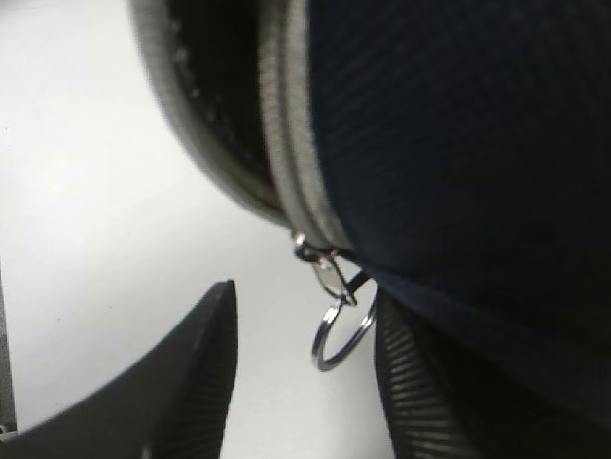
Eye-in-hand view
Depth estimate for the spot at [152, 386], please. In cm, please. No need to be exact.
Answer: 8 centimetres
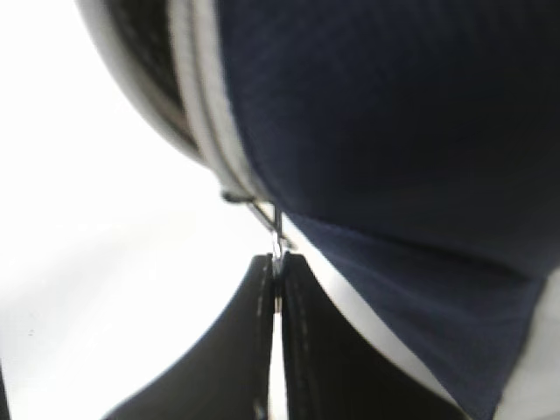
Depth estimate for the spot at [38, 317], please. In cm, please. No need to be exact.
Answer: 21 centimetres
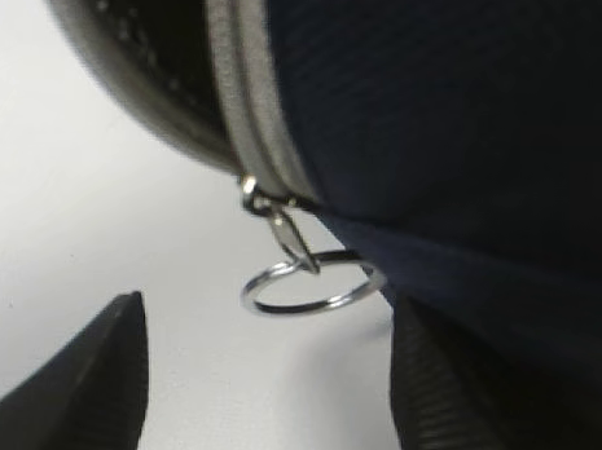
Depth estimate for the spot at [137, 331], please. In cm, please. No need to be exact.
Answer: 11 centimetres
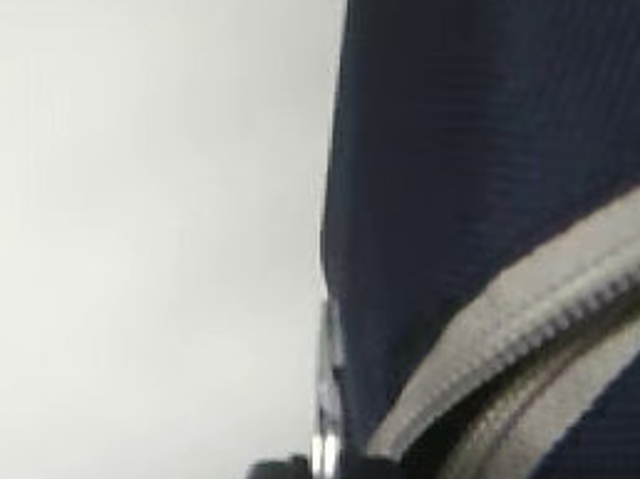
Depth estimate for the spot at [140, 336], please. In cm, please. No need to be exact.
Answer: 37 centimetres
